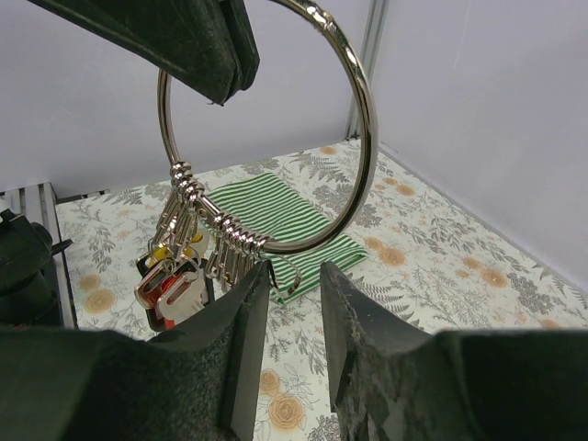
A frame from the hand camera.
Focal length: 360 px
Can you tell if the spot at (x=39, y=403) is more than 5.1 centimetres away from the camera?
No

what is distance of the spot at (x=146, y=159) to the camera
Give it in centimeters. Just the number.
74.0

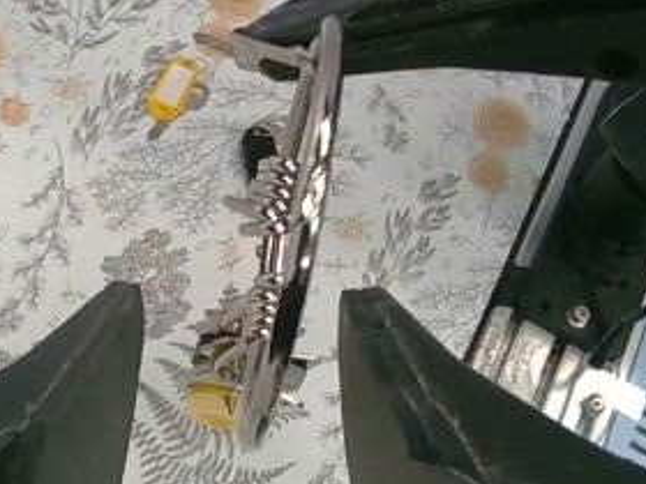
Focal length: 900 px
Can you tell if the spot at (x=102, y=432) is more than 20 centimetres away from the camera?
No

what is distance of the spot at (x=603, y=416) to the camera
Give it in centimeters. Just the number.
55.0

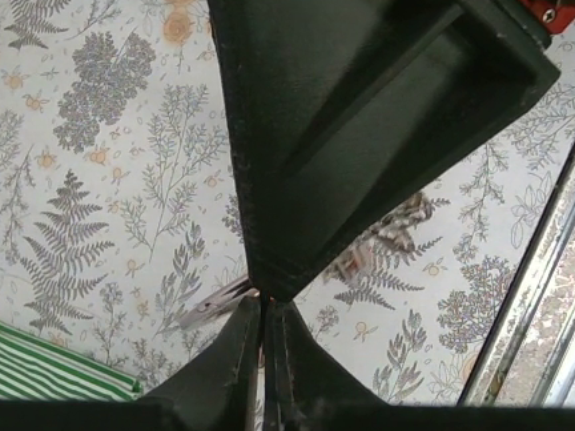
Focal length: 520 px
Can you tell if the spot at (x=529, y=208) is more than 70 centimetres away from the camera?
No

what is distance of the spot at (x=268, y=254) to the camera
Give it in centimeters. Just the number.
12.3

